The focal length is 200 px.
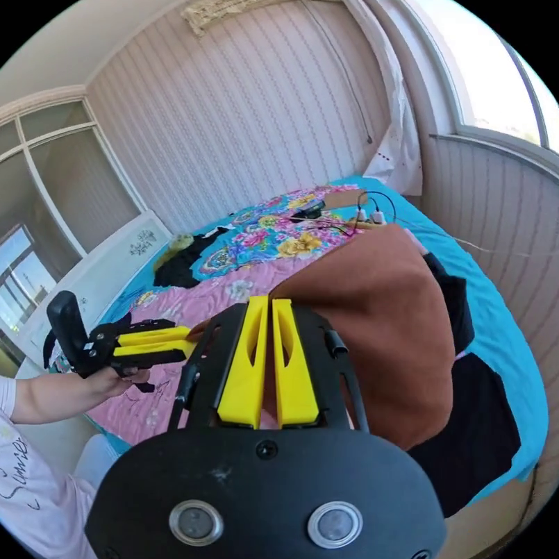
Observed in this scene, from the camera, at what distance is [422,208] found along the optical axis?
1.325 m

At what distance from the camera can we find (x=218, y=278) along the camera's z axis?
0.898m

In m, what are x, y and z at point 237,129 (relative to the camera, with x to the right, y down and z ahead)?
(-0.321, -1.234, 1.322)

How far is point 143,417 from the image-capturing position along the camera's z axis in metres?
0.423

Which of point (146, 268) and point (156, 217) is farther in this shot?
point (156, 217)

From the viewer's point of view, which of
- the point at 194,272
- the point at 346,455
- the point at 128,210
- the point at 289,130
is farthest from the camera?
the point at 128,210

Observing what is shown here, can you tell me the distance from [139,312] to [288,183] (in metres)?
1.504

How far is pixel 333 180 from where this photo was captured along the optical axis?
5.041 ft

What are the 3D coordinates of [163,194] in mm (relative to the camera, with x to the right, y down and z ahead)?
(-1166, -903, 1694)

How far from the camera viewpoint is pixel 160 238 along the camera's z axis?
180.8 centimetres

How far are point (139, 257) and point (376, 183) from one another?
2.066 metres

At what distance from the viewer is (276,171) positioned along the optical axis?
5.067 ft

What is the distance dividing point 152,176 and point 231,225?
1.093m

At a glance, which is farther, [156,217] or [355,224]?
[156,217]

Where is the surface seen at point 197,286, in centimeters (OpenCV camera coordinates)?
(-39.9, 2.9, 90.0)

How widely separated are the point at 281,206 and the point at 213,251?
58.9cm

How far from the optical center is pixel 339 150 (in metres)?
1.371

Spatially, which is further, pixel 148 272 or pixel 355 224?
pixel 148 272

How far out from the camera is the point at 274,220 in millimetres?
1216

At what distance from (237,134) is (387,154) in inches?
46.44

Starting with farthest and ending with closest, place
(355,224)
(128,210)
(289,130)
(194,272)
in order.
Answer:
1. (128,210)
2. (289,130)
3. (194,272)
4. (355,224)

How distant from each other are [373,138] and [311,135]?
0.502 m

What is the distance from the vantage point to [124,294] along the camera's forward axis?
50.55 inches
